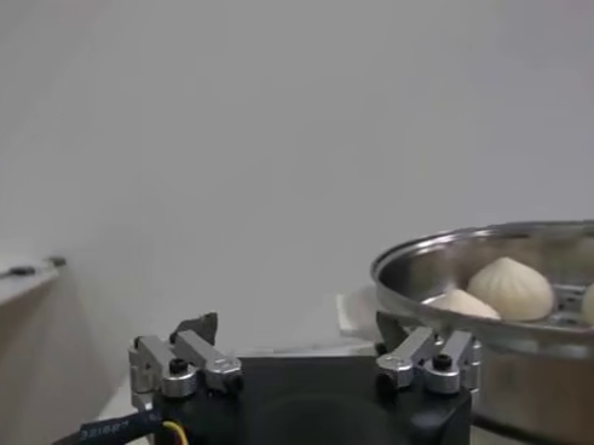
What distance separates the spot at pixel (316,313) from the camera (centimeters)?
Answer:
It's 68.5 centimeters away.
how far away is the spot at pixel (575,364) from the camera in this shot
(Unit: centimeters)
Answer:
It's about 21.1 centimeters away.
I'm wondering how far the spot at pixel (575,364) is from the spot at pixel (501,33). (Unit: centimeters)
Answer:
Roughly 57.3 centimeters.
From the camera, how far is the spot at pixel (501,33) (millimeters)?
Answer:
622 millimeters from the camera.
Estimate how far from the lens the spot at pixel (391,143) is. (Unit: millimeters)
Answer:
I'd say 644 millimeters.
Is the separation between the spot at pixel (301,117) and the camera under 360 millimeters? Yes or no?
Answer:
No.
